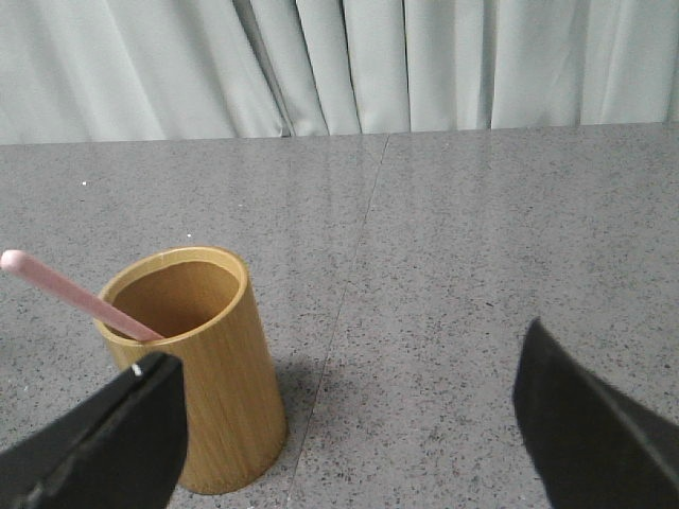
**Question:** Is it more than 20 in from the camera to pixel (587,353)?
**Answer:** no

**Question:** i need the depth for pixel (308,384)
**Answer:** 15.1 in

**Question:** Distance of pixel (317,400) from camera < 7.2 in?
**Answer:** no

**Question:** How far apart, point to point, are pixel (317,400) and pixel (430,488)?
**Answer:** 3.8 in

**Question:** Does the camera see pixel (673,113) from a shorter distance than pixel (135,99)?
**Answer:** yes

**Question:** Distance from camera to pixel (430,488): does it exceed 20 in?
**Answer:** no

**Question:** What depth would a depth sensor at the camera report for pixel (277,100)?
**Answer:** 29.4 in

